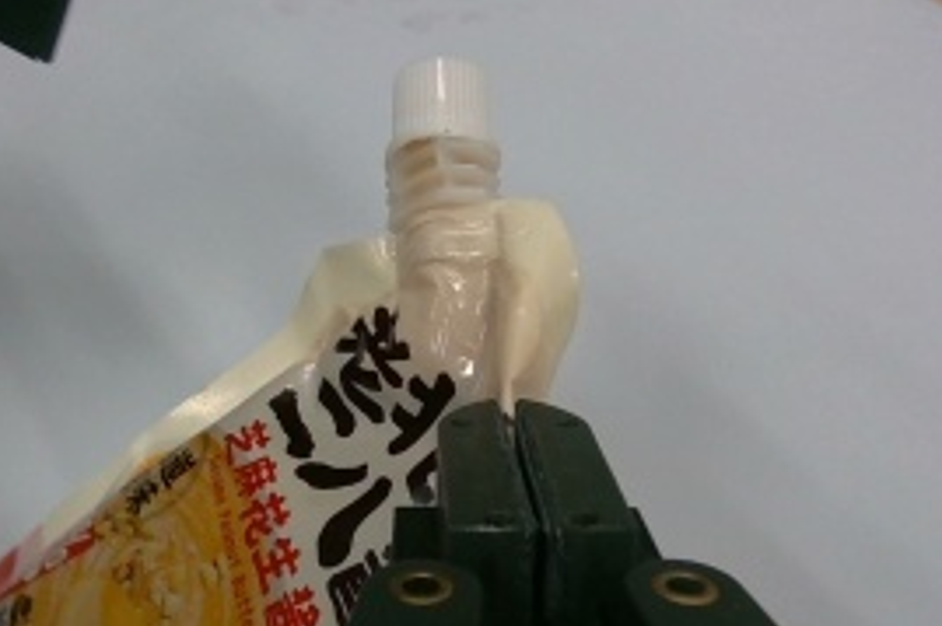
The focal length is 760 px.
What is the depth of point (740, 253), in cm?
23.2
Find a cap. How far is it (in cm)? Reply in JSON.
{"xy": [439, 85], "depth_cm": 12.7}
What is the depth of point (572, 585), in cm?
7.7
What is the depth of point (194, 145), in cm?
26.4
